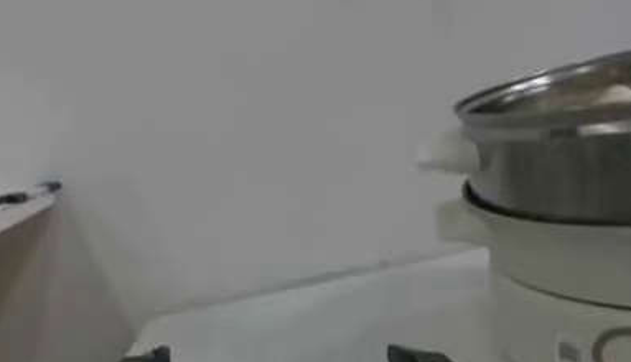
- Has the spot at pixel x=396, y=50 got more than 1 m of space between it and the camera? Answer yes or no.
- No
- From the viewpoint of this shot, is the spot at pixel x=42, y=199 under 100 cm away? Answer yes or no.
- Yes
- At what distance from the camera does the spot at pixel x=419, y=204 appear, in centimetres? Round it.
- 73 cm
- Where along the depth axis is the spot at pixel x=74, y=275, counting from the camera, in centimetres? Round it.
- 74 cm
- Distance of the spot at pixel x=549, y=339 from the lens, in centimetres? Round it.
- 39 cm
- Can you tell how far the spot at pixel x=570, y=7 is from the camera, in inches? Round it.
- 27 in
